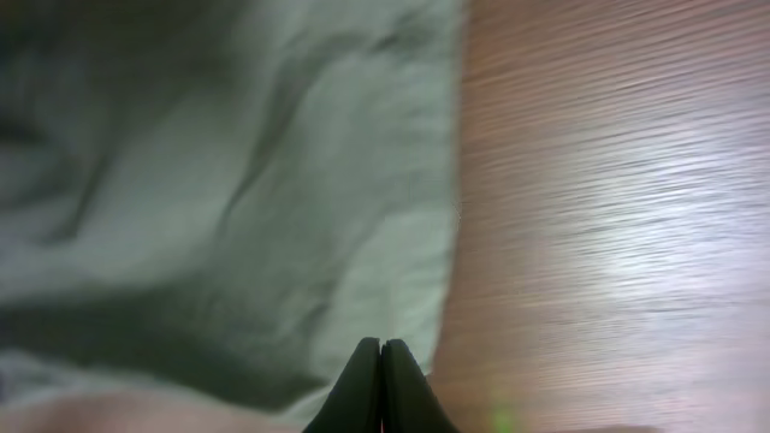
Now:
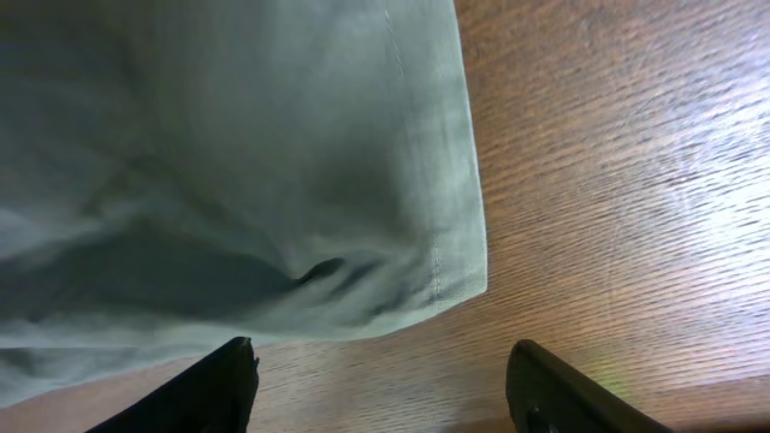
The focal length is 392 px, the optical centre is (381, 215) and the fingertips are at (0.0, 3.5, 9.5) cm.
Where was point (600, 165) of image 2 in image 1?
[525, 307]
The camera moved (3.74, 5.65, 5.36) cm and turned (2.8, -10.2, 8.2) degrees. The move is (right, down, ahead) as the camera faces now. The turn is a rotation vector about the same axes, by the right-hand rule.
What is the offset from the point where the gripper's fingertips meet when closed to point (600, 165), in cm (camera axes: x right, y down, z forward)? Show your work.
In image 1: (525, 307)
Lens distortion: small
With the camera's turn undone = (525, 307) rotated by (-2.8, 10.2, -8.2) degrees = (628, 308)
Disparity in y = 308 - 165 = 143 px
Pixels from centre = 308 - 215 = 93 px
Depth = (focal length * move down - pixels from centre * move ahead) / disparity = (392 * 5.65 - 93 * 5.36) / 143 = (2214.8 - 498.48) / 143 = 1716.32 / 143 = 12.0 cm
Right of the camera = (x - centre x) * depth / focal length = (600 - 381) * 12.0 / 392 = 6.7 cm
Down from the camera = (y - centre y) * depth / focal length = (165 - 215) * 12.0 / 392 = -1.5 cm
Offset = (right, down, depth) - fingertips = (6.7, -1.5, 12.0) - (0.0, 3.5, 9.5) = (6.7, -5.0, 2.5) cm
Between the fingers? no
